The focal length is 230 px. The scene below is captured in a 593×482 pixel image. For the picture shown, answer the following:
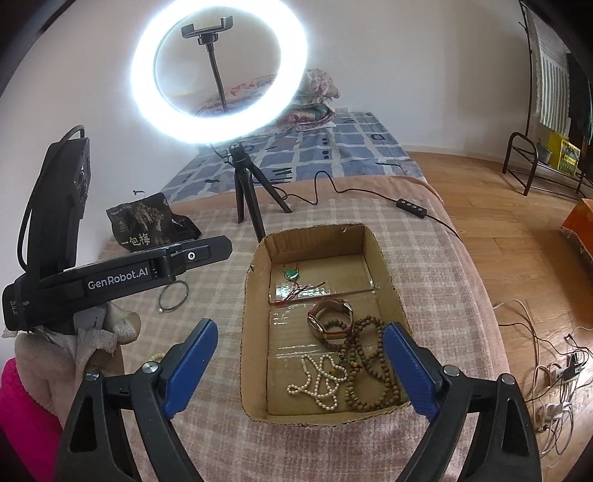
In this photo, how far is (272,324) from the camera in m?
0.306

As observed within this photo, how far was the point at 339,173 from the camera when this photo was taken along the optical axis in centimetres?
61.8

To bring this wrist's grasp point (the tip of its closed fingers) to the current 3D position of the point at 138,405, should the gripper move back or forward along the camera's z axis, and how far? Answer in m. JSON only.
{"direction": "back", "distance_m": 0.081}

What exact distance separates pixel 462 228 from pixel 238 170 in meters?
0.950

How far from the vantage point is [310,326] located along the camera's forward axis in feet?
0.936

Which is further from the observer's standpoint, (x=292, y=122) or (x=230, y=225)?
(x=292, y=122)

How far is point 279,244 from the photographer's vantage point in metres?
0.358

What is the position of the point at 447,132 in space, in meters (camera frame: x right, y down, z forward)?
(1.121, -0.941, 1.249)

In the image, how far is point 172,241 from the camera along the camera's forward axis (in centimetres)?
42.5

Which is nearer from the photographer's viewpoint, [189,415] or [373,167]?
[189,415]

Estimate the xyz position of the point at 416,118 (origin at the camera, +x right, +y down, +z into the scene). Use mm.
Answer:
(844, -992, 1241)

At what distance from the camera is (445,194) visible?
1.003 meters

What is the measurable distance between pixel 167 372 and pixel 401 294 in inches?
12.26

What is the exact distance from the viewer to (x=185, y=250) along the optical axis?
0.137m

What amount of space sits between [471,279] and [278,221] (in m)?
0.394

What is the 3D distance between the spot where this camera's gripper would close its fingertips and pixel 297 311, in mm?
189

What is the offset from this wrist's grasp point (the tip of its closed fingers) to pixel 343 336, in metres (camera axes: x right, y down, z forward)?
(0.054, 0.060, 0.134)

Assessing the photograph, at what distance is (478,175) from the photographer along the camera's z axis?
1121 mm

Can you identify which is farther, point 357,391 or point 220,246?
point 357,391

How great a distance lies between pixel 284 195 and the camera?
1.794 feet

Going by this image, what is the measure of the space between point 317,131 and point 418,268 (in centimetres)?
90.6

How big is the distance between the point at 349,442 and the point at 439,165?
160.4 centimetres

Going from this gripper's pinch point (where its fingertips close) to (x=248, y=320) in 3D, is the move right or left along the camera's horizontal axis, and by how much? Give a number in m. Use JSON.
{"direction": "left", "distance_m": 0.060}

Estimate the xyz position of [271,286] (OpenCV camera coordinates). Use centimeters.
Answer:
(-4.1, 4.3, 34.9)

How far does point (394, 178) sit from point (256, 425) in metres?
0.605

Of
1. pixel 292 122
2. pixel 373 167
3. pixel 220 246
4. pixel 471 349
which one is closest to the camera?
pixel 220 246

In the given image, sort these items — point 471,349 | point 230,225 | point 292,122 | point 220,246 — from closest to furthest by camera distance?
1. point 220,246
2. point 471,349
3. point 230,225
4. point 292,122
